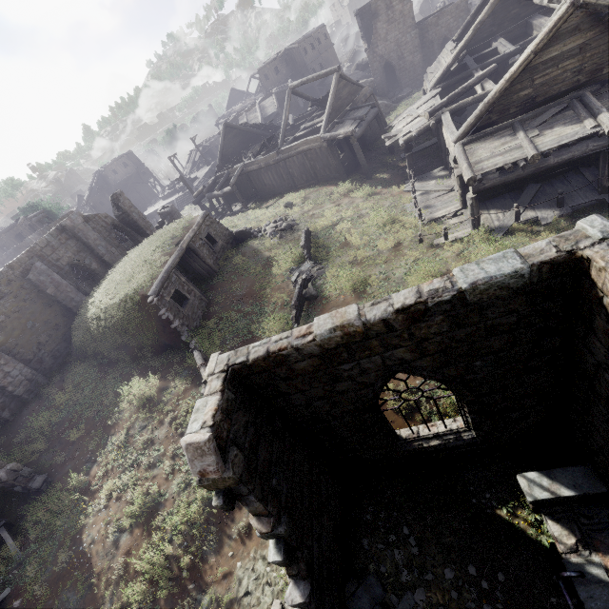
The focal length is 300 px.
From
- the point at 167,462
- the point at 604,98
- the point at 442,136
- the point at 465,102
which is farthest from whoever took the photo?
the point at 442,136

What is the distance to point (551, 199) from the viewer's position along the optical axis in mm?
12617

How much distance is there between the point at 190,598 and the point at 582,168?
2069 cm

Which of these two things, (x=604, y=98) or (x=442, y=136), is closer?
(x=604, y=98)

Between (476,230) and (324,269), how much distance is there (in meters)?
7.24

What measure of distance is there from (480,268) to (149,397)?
43.5ft

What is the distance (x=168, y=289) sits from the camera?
573 inches

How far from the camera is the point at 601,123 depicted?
10922 millimetres

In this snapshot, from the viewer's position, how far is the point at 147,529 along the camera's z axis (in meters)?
8.88

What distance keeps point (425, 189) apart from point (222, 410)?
59.5 feet

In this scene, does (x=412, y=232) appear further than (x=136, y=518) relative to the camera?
Yes

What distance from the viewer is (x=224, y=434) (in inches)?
179

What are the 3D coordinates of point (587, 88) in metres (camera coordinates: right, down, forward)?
(10.95, -8.37, 11.77)

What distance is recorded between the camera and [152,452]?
11.0m

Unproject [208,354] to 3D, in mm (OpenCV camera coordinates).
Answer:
(-3970, 2074, 12641)

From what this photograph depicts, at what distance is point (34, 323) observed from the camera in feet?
53.3

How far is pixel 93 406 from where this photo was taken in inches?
521

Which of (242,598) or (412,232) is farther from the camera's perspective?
(412,232)

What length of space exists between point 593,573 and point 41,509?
49.4 ft

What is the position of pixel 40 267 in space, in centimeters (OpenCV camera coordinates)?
(-1489, -207, 1717)

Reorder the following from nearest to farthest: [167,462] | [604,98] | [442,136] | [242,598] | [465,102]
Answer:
[242,598]
[167,462]
[604,98]
[465,102]
[442,136]

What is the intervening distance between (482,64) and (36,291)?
96.6 ft

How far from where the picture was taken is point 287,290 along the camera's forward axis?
15.6m
